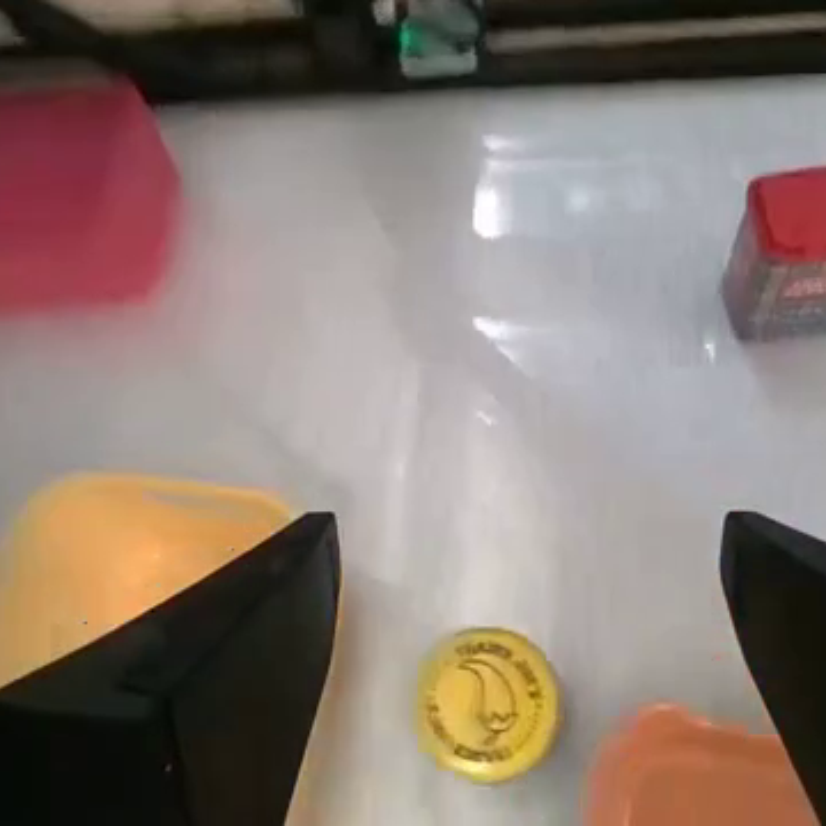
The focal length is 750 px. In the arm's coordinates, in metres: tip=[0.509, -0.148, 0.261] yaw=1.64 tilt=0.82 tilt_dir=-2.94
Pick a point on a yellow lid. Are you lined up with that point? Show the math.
Yellow lid: pixel (489, 698)
Where the gripper would land, going straight down: (570, 700)
Gap right in the picture ≈ -0.026 m
Gap up in the picture ≈ -0.006 m
Picture right, in the arm's axes = (cos(yaw), sin(yaw)) = (cos(1.64), sin(1.64)) = (-0.069, 0.998)
Picture up, in the arm's axes = (-sin(yaw), cos(yaw)) = (-0.998, -0.069)
Move = gap right × picture right + gap up × picture up = -0.026 × (-0.069, 0.998) + (-0.006) × (-0.998, -0.069) = (0.008, -0.026) m
Target = tip + move = (0.509, -0.148) + (0.008, -0.026) = (0.517, -0.174) m
Distance to move = √(0.008² + (-0.026)²) = 0.027 m
Lined up (within 0.02 m)? 0.027 ≥ 0.02, so no
